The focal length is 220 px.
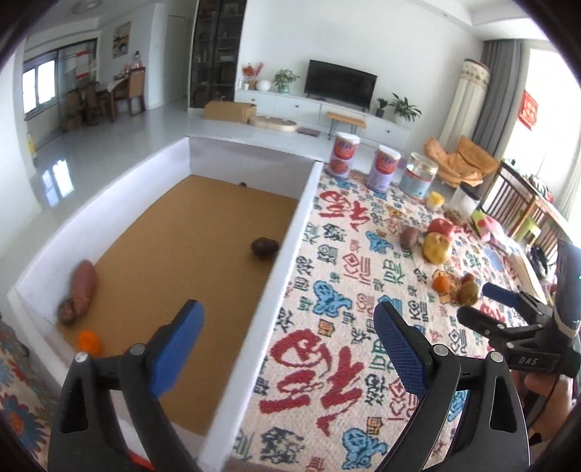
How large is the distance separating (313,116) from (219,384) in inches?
113.49

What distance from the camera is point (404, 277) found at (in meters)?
0.354

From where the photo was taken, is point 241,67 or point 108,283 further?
point 241,67

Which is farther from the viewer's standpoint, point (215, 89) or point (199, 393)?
point (215, 89)

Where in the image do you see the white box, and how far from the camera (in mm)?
[291, 250], 227 mm

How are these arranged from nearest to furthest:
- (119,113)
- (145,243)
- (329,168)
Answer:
(145,243) < (329,168) < (119,113)

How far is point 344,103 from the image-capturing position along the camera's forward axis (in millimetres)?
2384

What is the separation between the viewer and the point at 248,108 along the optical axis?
7.720 ft

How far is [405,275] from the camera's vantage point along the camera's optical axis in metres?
0.358

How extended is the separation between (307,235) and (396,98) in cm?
280.6

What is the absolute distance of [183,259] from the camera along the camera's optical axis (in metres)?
0.305

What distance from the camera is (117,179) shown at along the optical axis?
26.8 centimetres

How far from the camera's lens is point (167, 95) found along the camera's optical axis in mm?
3137

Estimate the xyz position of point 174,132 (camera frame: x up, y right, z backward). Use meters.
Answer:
(1.265, -1.325, -2.168)

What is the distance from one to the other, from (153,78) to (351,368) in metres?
4.608

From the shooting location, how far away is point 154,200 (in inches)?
14.79

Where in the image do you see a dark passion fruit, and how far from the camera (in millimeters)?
[264, 248], 323 millimeters

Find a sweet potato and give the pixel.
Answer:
(82, 290)

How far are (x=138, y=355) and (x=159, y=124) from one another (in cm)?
327.1

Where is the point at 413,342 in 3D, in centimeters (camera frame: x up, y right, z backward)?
(-4.1, 5.0, -7.2)
